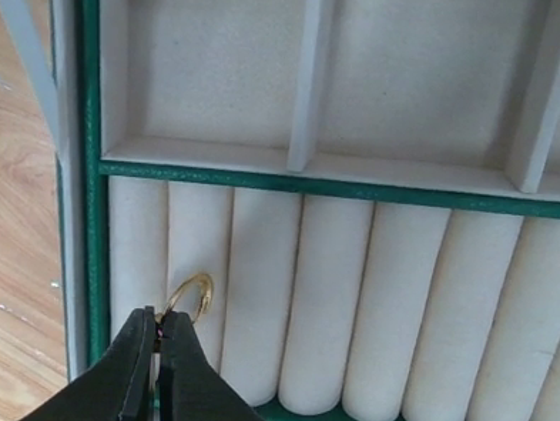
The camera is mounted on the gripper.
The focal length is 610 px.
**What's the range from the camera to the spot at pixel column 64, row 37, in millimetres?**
About 129 millimetres.

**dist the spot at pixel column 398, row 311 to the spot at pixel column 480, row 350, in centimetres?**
Roughly 2.2 centimetres.

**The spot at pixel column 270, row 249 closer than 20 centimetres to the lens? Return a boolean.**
True

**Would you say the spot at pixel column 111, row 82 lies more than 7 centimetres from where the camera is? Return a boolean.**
True

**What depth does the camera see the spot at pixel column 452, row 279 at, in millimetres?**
Estimated at 151 millimetres.

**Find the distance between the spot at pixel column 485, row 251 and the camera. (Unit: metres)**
0.147 metres from the camera.

